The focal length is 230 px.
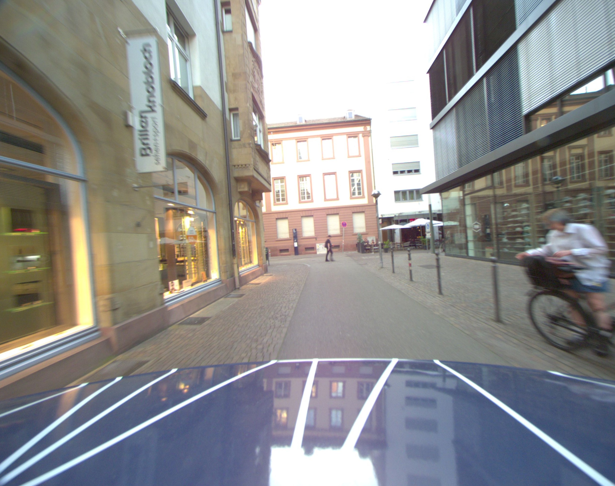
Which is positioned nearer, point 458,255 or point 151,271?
point 151,271

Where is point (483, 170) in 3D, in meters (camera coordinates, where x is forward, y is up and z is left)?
(8.85, 2.80, -6.87)

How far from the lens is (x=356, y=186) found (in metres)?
24.7

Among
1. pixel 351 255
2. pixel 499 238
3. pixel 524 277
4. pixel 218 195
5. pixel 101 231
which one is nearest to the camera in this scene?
pixel 524 277

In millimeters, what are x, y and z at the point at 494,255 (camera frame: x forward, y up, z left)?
(9546, -518, -7851)

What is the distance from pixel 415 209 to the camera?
79.0ft

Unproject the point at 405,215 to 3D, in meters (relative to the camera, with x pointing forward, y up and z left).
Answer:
(24.18, 2.90, -10.32)

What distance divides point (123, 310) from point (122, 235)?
1129mm

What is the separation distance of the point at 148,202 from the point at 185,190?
10.1ft

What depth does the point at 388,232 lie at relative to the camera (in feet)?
84.1

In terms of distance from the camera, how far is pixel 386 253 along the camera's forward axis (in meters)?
20.5

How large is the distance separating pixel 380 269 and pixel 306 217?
49.1ft

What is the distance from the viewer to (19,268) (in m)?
7.89

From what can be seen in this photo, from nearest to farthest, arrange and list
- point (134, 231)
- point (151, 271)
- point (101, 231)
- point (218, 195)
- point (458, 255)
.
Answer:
point (101, 231) → point (134, 231) → point (151, 271) → point (218, 195) → point (458, 255)

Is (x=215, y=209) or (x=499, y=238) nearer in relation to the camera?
(x=215, y=209)

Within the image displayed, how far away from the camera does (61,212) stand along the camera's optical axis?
3354 millimetres

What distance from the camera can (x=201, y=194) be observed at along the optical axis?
7151 millimetres

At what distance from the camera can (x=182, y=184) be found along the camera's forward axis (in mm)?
6533

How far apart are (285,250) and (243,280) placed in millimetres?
16678

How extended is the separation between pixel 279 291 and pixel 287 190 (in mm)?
18663

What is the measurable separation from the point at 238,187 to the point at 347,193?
57.7ft

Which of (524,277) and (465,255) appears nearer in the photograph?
(524,277)

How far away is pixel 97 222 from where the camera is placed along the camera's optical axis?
3.35 m
